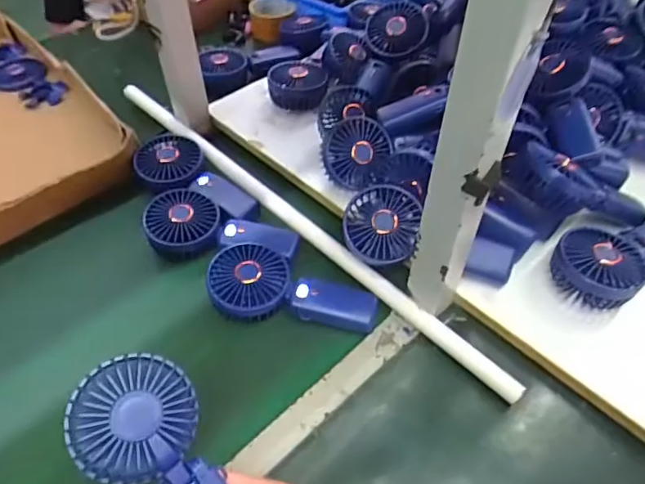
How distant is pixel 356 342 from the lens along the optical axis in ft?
1.729

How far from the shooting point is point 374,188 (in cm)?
55.3

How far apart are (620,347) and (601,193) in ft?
0.751

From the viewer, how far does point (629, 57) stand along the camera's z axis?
677 millimetres

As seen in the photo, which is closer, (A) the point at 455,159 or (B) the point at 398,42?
(A) the point at 455,159

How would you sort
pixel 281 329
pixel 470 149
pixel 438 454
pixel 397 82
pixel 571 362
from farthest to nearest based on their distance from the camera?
pixel 571 362, pixel 397 82, pixel 281 329, pixel 438 454, pixel 470 149

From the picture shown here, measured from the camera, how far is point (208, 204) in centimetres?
60.3

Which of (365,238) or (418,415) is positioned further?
(365,238)

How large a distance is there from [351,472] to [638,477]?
0.263 m

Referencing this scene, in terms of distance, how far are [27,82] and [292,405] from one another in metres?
0.679

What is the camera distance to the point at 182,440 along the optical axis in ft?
1.138

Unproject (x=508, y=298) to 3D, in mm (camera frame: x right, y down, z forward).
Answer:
(215, 66, 587)

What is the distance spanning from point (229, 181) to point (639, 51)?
1.861 ft

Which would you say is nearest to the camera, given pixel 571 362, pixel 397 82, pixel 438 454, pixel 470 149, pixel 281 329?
pixel 470 149

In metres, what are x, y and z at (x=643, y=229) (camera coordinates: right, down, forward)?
(0.337, -0.013, 0.532)

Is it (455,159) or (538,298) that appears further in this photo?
(538,298)

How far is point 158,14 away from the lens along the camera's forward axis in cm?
60.3

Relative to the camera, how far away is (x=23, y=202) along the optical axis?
1.937 feet

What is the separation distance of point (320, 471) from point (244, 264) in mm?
220

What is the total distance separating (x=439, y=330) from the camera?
0.507m

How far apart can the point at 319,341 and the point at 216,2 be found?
66.7 centimetres

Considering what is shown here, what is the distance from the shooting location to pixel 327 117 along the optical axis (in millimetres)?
659

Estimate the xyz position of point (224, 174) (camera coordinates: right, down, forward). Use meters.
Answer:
(-0.126, -0.086, 0.648)
